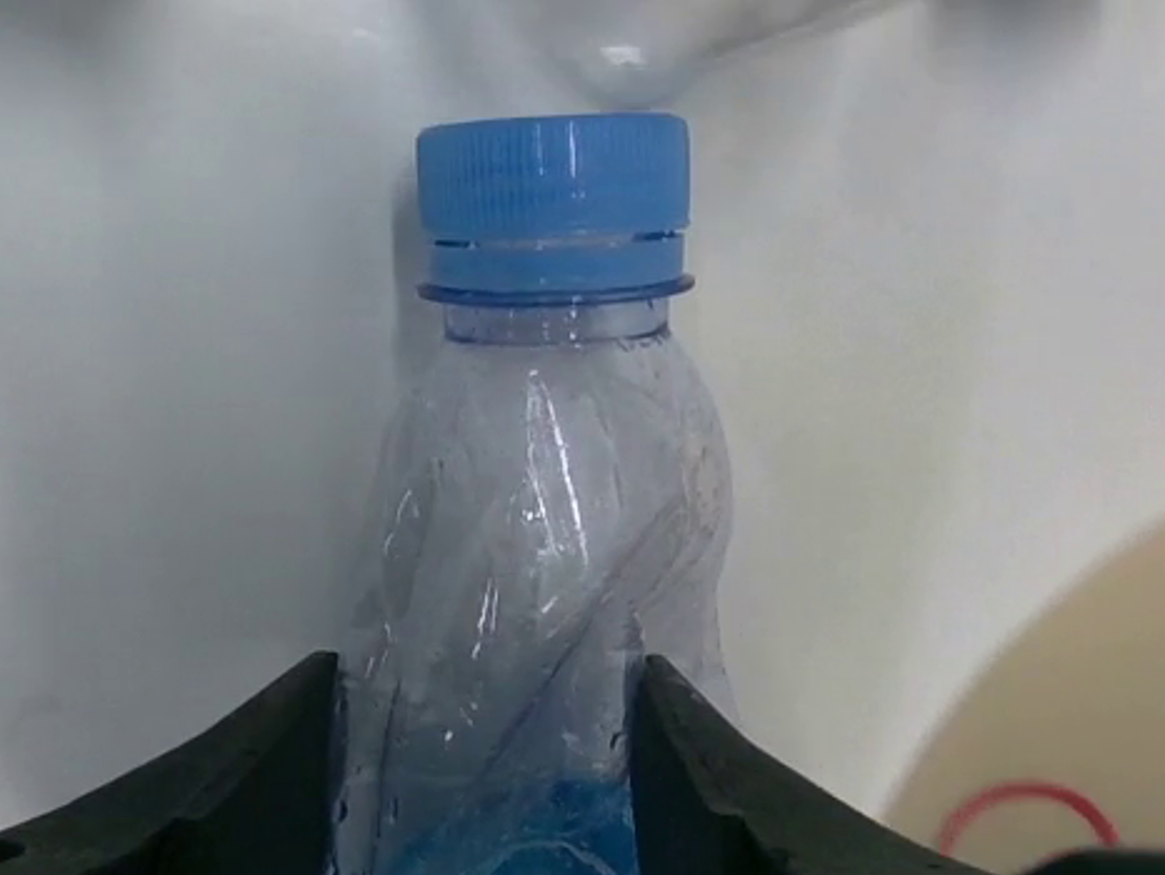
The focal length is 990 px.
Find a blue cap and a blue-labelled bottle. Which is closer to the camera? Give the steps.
Blue cap: pixel (546, 208), depth ≈ 10.5 cm
Blue-labelled bottle: pixel (546, 546), depth ≈ 12.8 cm
Depths: 10.5 < 12.8
Closer: blue cap
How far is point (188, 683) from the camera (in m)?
0.155
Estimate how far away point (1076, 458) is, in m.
0.180
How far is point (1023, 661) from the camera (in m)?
0.192
